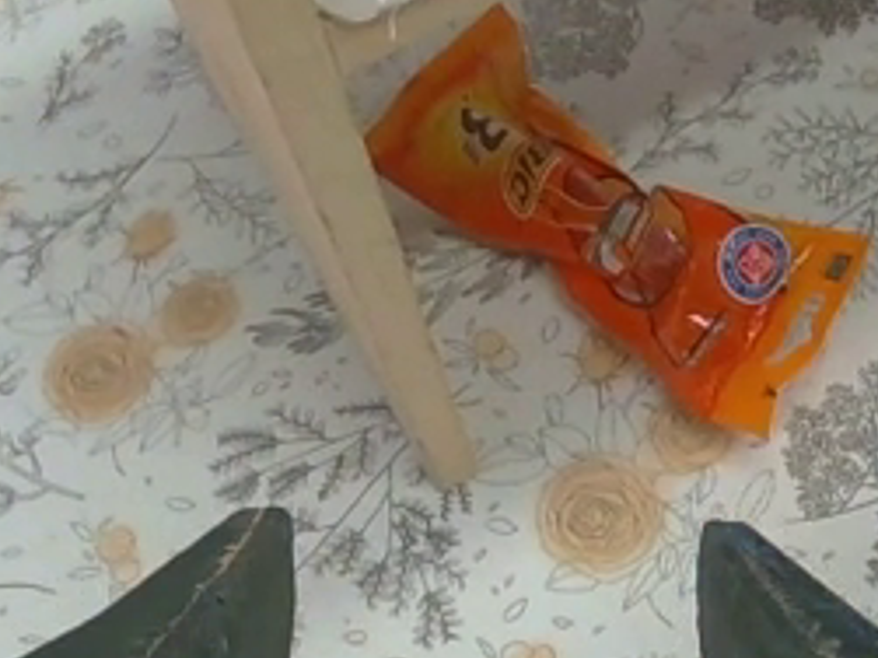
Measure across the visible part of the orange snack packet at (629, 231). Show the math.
Actual size ≈ 16.4 cm
Endpoints: (403, 89), (817, 349)
Size in pixels = √((817 − 403)² + (349 − 89)²) = 489 px
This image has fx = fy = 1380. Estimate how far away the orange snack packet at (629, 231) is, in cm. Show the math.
Depth = focal length × actual size ÷ size in pixels = 1380 × 16.4 ÷ 489 = 46.3 cm
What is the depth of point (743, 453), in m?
0.435
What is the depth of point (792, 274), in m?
0.431
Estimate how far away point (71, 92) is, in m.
0.535
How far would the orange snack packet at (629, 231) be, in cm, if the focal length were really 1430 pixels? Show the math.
Depth = focal length × actual size ÷ size in pixels = 1430 × 16.4 ÷ 489 = 48.0 cm
